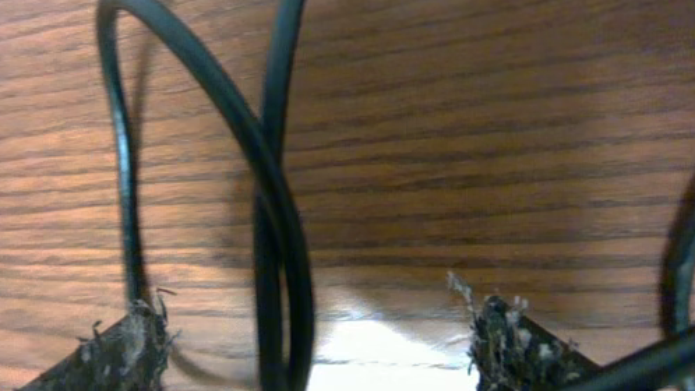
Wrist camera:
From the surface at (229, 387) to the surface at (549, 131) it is 11 cm.
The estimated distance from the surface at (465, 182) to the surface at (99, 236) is 11 cm.
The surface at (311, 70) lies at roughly 12 cm from the camera.
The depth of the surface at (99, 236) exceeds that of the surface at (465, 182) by 2 cm.
